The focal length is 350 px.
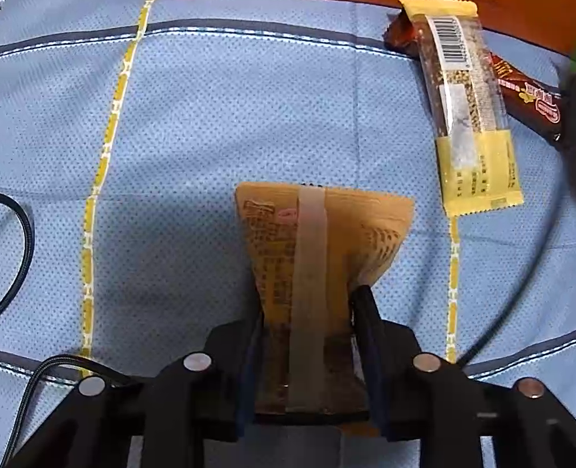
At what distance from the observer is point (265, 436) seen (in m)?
0.12

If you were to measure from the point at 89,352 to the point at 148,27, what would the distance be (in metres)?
0.15

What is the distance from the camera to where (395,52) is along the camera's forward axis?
0.502 ft

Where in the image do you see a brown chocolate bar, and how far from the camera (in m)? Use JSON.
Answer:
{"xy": [532, 100], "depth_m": 0.145}

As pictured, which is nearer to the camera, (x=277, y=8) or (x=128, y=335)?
(x=128, y=335)

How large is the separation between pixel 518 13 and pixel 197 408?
0.24 metres

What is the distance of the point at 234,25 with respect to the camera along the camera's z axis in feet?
0.48

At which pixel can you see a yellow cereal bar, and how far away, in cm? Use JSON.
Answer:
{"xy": [466, 109], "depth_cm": 13.3}

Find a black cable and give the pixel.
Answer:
(15, 285)

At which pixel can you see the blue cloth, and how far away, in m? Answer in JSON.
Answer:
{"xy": [229, 109], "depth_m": 0.139}

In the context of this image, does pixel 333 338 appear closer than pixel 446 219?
Yes

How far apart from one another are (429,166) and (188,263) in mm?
109

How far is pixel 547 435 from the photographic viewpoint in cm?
4.6

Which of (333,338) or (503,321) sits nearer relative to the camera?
(333,338)

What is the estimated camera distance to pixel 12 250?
11.9 centimetres

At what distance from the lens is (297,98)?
0.14 meters

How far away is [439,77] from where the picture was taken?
13.5cm

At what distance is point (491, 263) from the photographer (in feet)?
0.46

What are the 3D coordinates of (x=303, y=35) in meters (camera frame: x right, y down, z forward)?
(0.007, -0.095, 0.149)

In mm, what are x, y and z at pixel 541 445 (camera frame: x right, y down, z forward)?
(47, 42, 45)

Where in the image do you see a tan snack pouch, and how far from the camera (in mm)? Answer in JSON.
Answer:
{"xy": [321, 240], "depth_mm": 110}
